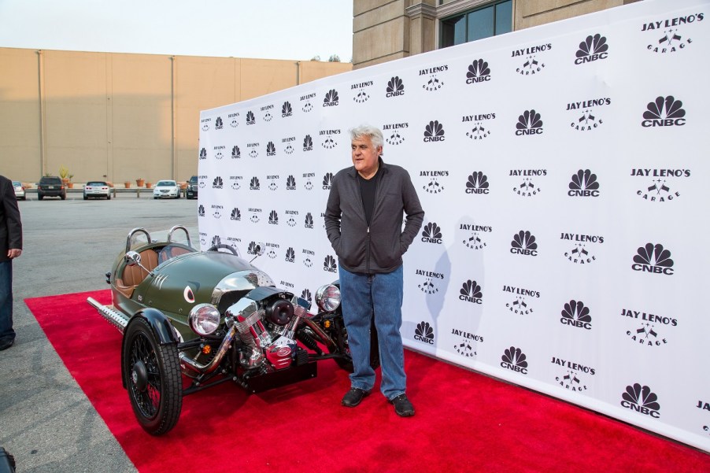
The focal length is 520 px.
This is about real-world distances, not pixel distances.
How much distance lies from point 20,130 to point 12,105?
1874 millimetres

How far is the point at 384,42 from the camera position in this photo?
36.2 ft

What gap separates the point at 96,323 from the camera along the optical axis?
235 inches

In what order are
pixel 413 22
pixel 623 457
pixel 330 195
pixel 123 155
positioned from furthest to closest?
pixel 123 155 > pixel 413 22 > pixel 330 195 > pixel 623 457

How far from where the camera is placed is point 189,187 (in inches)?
1340

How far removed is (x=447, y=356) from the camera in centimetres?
477

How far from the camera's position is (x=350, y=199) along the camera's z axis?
376 centimetres

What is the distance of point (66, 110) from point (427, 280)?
142 feet

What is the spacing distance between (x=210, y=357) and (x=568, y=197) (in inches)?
113

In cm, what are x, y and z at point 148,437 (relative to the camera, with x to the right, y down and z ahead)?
(-135, 132, 340)

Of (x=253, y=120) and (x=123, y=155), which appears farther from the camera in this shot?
(x=123, y=155)

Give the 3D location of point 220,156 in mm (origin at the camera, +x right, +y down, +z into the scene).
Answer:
(-2134, -1269, 8227)

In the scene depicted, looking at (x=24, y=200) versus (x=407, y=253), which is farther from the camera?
(x=24, y=200)

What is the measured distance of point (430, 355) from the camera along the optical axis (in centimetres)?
498

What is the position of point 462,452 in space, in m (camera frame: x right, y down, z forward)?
(0.66, 1.33, 3.20)

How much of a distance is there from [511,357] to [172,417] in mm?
2634

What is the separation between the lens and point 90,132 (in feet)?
133

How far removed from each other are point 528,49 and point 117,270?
448cm

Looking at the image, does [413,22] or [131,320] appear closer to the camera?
[131,320]

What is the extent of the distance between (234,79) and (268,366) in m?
42.5

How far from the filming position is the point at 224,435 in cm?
344

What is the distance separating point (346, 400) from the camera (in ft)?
12.6

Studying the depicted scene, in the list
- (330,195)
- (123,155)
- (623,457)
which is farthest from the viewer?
(123,155)
